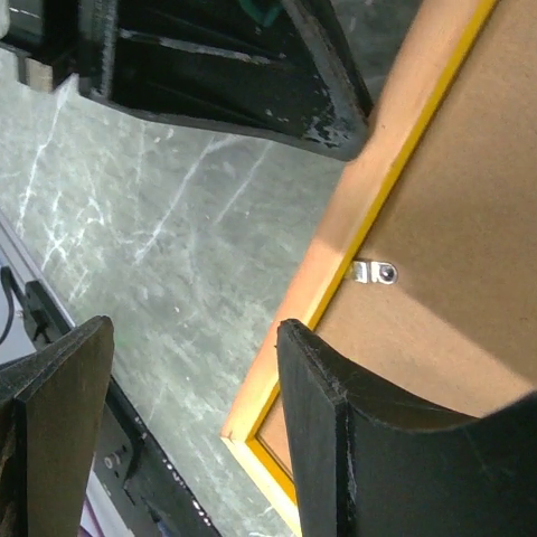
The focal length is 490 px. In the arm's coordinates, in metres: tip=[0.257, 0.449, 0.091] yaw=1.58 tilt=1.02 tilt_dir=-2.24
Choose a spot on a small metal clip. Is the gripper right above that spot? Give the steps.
Small metal clip: pixel (367, 271)
Where the gripper would land: (314, 288)
Offset right in the picture ≈ 0.016 m
Offset up in the picture ≈ 0.009 m
Picture right, in the arm's axes = (cos(yaw), sin(yaw)) = (cos(1.58), sin(1.58)) = (-0.009, 1.000)
Picture up, in the arm's axes = (-sin(yaw), cos(yaw)) = (-1.000, -0.009)
Move = offset right × picture right + offset up × picture up = 0.016 × (-0.009, 1.000) + 0.009 × (-1.000, -0.009) = (-0.009, 0.016) m
Target = tip + move = (0.257, 0.449) + (-0.009, 0.016) = (0.248, 0.465) m
Distance to move = √((-0.009)² + 0.016²) = 0.018 m
Lined up (within 0.02 m)? 0.018 < 0.02, so yes
